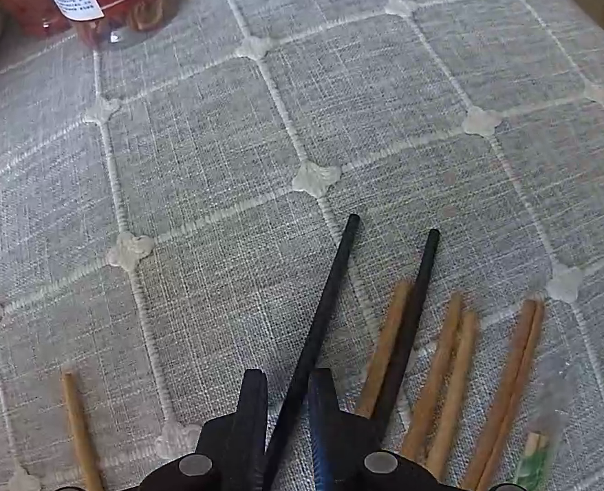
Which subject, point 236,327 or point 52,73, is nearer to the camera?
point 236,327

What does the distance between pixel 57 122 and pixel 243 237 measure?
11.2 centimetres

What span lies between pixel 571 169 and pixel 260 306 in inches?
5.30

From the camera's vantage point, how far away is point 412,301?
0.434ft

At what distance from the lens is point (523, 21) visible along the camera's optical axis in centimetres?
17.2

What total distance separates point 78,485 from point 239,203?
4.72 inches

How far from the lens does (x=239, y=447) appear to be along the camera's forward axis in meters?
0.08

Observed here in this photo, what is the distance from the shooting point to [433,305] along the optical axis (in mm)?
133

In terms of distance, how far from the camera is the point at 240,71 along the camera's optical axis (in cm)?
16.8

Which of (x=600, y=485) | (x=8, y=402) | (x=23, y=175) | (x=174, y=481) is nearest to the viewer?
(x=174, y=481)

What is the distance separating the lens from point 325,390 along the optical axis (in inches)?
4.24

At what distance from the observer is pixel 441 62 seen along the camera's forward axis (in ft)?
0.54

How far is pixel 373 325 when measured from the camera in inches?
5.22

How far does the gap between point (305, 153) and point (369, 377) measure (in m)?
0.08

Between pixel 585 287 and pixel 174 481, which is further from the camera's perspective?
pixel 585 287

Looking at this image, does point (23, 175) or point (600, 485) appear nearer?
point (600, 485)

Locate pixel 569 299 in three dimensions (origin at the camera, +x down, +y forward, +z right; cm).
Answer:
(1.8, 12.8, 9.6)

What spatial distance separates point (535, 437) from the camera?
113 mm

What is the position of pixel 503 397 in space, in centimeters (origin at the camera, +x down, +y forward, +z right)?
(4.7, 11.8, 6.5)

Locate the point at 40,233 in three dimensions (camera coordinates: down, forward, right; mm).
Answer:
(-7, 151, -108)

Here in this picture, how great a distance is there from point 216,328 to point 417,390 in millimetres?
68

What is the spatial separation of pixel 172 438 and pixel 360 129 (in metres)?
0.13

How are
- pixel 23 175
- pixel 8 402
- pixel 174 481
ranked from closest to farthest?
pixel 174 481
pixel 8 402
pixel 23 175
